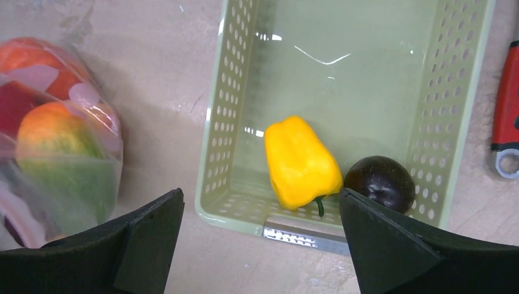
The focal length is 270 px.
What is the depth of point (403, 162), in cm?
28.6
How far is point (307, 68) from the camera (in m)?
0.296
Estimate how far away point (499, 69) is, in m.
0.271
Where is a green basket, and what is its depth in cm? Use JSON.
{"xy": [225, 122], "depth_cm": 26.5}
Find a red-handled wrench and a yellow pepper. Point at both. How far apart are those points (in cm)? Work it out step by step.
Red-handled wrench: at (505, 101), depth ≈ 25.9 cm
Yellow pepper: at (300, 162), depth ≈ 23.7 cm
Offset in the image plane ≈ 21.4 cm
Depth offset = 25.9 - 23.7 = 2.2 cm
Total distance = sqrt(offset in the image plane^2 + depth offset^2) = sqrt(21.4^2 + 2.2^2) = 21.5 cm
